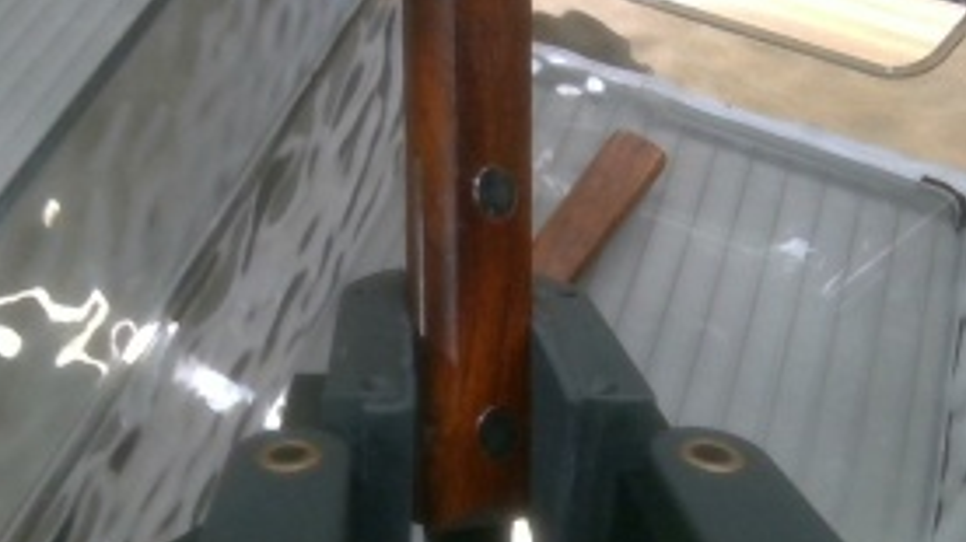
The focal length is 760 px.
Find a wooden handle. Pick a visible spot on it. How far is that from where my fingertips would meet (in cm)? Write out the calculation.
Where the fingertips would meet: pixel (451, 328), depth ≈ 11.2 cm
Wooden handle: pixel (624, 169), depth ≈ 19.5 cm
Forward = object depth - fingertip depth = 19.5 - 11.2 = 8.3 cm
Right of the fingertips ≈ 5.1 cm
Down from the fingertips ≈ -3.6 cm
Distance = √(forward² + right² + down²) = √(8.3² + 5.1² + (-3.6)²) = 10.4 cm
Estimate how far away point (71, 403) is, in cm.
16.2
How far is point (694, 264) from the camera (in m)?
0.203
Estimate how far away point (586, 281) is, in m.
0.200
